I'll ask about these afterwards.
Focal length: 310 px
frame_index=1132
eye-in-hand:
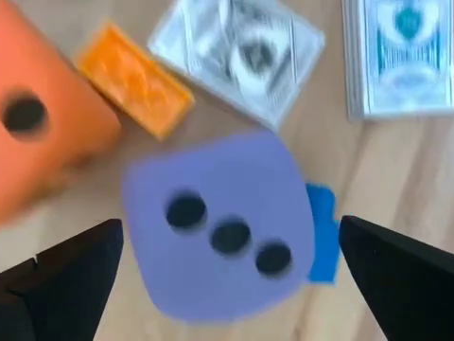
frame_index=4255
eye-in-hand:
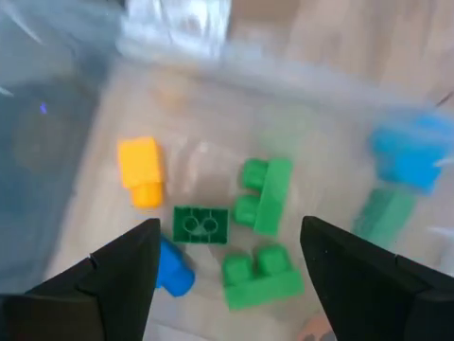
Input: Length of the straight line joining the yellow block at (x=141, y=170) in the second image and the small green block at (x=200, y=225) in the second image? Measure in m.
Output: 0.066 metres
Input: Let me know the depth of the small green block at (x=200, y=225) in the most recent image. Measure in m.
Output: 0.247 metres
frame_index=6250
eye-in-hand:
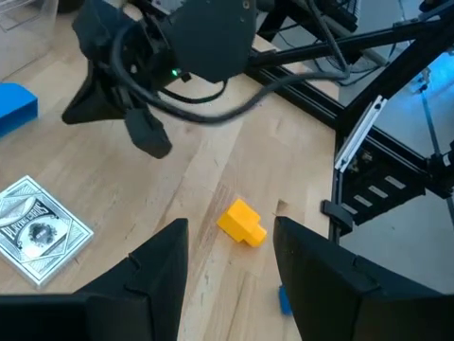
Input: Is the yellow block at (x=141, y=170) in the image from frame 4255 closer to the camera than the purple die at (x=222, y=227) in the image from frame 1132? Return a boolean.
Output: false
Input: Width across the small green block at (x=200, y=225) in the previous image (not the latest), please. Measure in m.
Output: 0.029 metres
